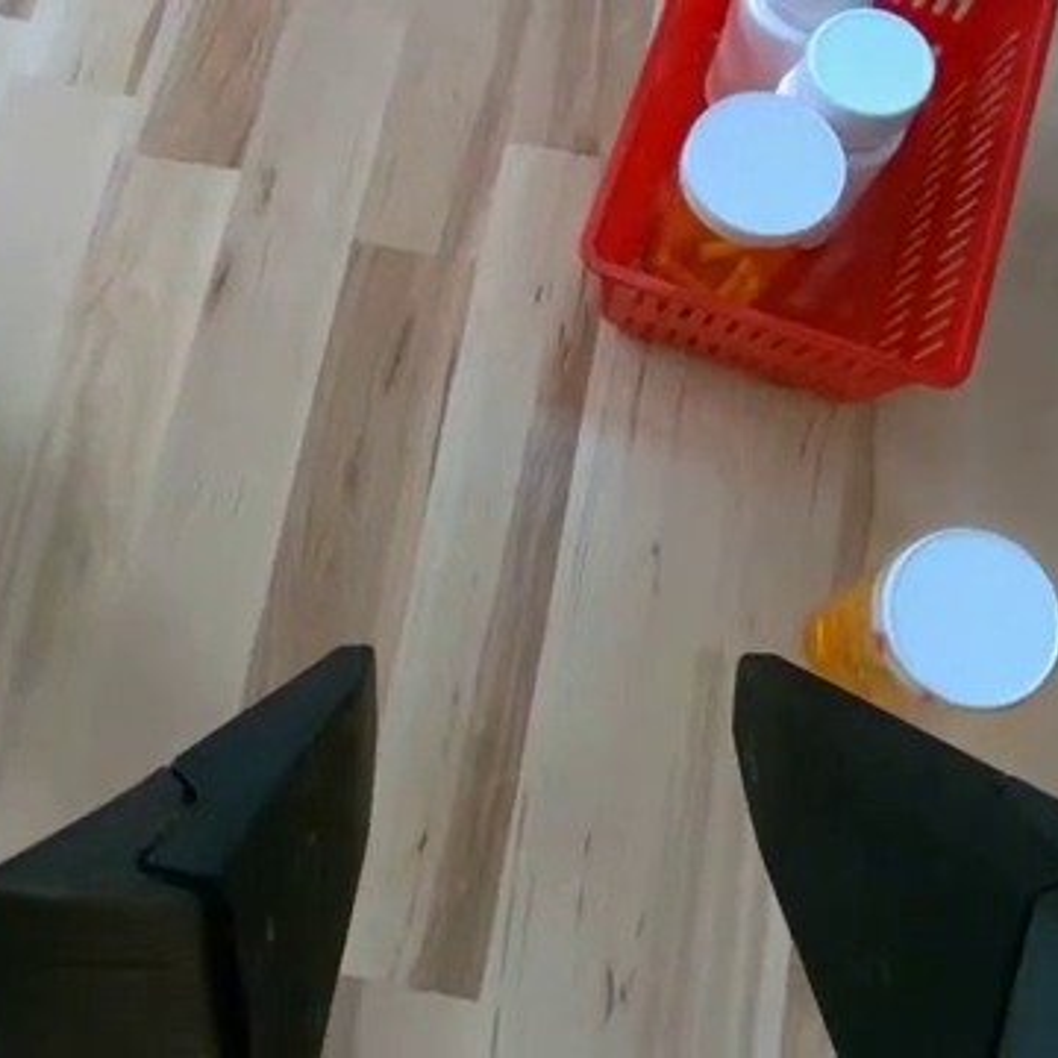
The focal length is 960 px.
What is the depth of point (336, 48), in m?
0.34
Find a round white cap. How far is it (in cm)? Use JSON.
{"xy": [865, 86], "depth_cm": 26.1}
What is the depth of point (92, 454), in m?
0.31
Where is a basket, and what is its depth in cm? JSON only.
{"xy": [859, 310], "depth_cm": 32.2}
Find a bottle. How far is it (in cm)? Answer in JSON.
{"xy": [753, 204], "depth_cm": 25.6}
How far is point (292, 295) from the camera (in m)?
0.32
